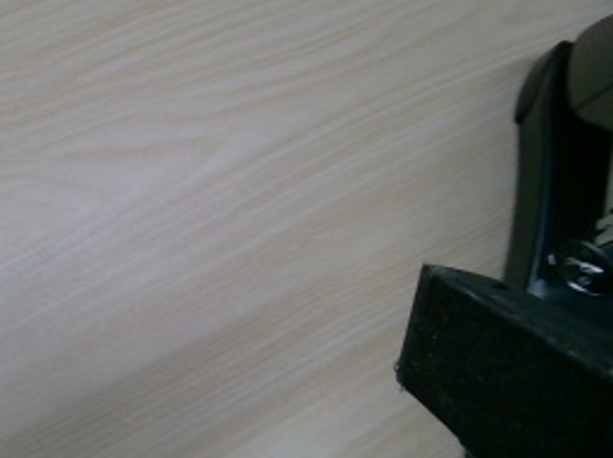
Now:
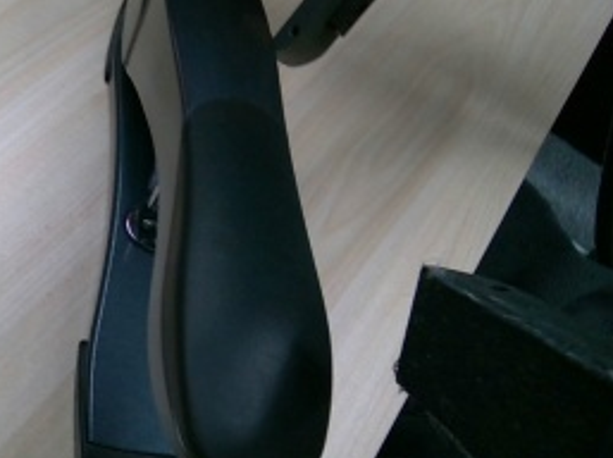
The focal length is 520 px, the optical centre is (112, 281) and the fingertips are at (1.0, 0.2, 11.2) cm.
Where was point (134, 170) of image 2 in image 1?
[554, 210]
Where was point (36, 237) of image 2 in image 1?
[443, 242]
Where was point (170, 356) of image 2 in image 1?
out of view
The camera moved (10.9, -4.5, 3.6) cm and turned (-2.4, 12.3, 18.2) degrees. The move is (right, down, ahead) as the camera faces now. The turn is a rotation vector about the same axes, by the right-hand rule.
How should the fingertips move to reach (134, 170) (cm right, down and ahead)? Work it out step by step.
Match in image 1: (554, 210)
Lens distortion: small
Without the rotation = (554, 210) rotated by (2.4, -12.3, -18.2) degrees = (354, 97)
Disparity in x = 354 - 134 = 220 px
Pixels from centre = 354 - 112 = 242 px
Depth = (focal length * move right - pixels from centre * move ahead) / disparity = (520 * 10.9 - 242 * 3.6) / 220 = (5668 - 871.2) / 220 = 4796.8 / 220 = 21.8 cm
Right of the camera = (x - centre x) * depth / focal length = (134 - 112) * 21.8 / 520 = 0.9 cm
Down from the camera = (y - centre y) * depth / focal length = (170 - 281) * 21.8 / 520 = -4.7 cm
Offset = (right, down, depth) - fingertips = (0.9, -4.7, 21.8) - (1.0, 0.2, 11.2) = (-0.1, -4.9, 10.6) cm
Would the fingertips close on that exact spot? no
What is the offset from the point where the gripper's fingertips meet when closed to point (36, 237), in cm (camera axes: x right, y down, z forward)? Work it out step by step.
Match in image 1: (443, 242)
Lens distortion: small
Without the rotation = (443, 242) rotated by (2.4, -12.3, -18.2) degrees = (278, 149)
Disparity in x = 278 - 36 = 242 px
Pixels from centre = 278 - 112 = 166 px
Depth = (focal length * move right - pixels from centre * move ahead) / disparity = (520 * 10.9 - 166 * 3.6) / 242 = (5668 - 597.6) / 242 = 5070.4 / 242 = 21.0 cm
Right of the camera = (x - centre x) * depth / focal length = (36 - 112) * 21.0 / 520 = -3.1 cm
Down from the camera = (y - centre y) * depth / focal length = (237 - 281) * 21.0 / 520 = -1.8 cm
Offset = (right, down, depth) - fingertips = (-3.1, -1.8, 21.0) - (1.0, 0.2, 11.2) = (-4.1, -2.0, 9.8) cm
Would the fingertips close on that exact spot? no
